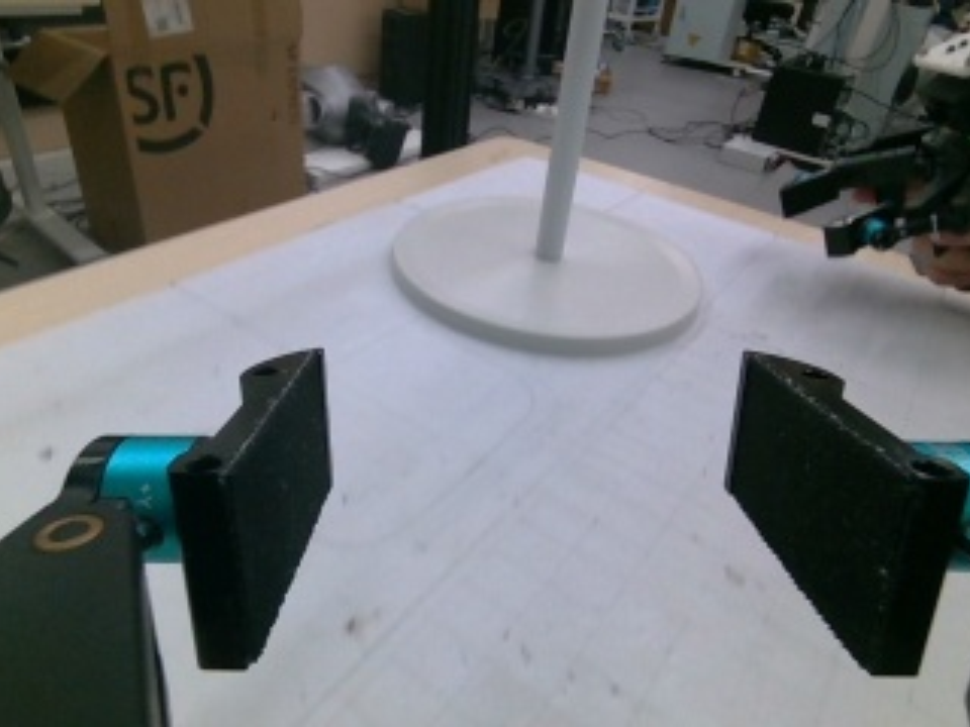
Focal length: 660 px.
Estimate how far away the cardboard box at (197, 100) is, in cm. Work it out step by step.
Real span: about 58.2 cm
Opposite edges: (70, 140), (296, 69)
Span in the image = sqrt((296 - 70)^2 + (140 - 69)^2) = 237 px
Depth = focal length * real span / span in the image = 660 * 58.2 / 237 = 162.1 cm
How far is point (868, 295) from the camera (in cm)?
47.5
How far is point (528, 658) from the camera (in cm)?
21.8
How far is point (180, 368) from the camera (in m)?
0.33
